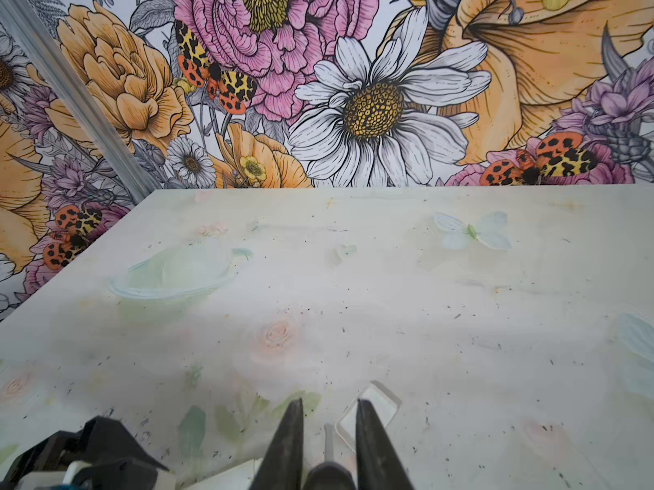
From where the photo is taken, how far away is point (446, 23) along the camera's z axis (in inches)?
14.57

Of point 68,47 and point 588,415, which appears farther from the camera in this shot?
point 68,47

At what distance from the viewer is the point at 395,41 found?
399 millimetres

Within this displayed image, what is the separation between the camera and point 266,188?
2.050ft

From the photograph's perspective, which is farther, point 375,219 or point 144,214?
point 144,214

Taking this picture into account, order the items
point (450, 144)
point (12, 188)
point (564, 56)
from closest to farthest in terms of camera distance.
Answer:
point (564, 56), point (450, 144), point (12, 188)

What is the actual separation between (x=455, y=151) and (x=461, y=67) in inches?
4.59

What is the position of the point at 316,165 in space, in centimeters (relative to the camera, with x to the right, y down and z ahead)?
(-2.2, -14.9, 56.6)

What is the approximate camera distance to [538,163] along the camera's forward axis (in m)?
0.441

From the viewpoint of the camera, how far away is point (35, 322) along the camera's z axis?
0.468 m

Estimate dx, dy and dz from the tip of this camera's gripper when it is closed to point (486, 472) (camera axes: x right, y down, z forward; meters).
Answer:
(0.130, 0.118, 0.120)

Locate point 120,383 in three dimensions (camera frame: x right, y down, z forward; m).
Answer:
(-0.263, 0.166, 0.344)

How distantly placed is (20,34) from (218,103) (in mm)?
381

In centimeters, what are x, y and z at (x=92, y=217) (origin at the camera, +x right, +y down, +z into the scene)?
(-55.5, -5.9, 65.7)

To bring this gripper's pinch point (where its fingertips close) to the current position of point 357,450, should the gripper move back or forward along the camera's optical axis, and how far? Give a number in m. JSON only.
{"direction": "back", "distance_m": 0.022}

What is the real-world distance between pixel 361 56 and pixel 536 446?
48.1cm

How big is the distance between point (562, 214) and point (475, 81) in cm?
21.5

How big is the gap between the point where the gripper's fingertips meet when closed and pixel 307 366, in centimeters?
23.0

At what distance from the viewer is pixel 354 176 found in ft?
1.822

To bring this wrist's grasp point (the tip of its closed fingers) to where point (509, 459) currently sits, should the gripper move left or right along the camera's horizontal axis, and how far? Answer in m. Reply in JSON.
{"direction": "right", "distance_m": 0.150}

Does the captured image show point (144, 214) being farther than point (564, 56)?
Yes

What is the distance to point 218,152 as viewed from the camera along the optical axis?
2.045 feet

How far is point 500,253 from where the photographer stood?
1.188ft

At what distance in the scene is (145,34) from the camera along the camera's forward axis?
0.503 m

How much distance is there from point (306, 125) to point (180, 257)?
0.325 m

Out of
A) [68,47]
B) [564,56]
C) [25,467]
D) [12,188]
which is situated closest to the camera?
[25,467]

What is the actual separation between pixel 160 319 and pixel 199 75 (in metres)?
0.410
